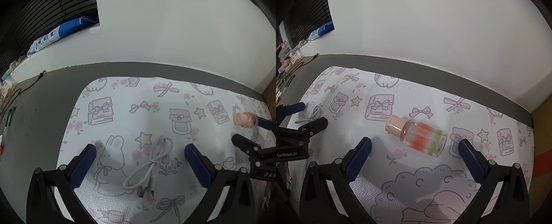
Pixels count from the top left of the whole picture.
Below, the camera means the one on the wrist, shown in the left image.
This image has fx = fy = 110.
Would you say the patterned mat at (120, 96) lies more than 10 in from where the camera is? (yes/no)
No.

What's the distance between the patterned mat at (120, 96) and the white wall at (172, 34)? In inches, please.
5.5 in.

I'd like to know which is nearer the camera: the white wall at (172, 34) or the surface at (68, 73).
The white wall at (172, 34).

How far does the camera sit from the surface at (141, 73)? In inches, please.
6.9 in.

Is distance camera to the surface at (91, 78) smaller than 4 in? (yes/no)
No.

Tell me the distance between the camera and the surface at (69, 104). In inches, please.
5.7 in.

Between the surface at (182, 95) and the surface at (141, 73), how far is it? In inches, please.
3.1 in.

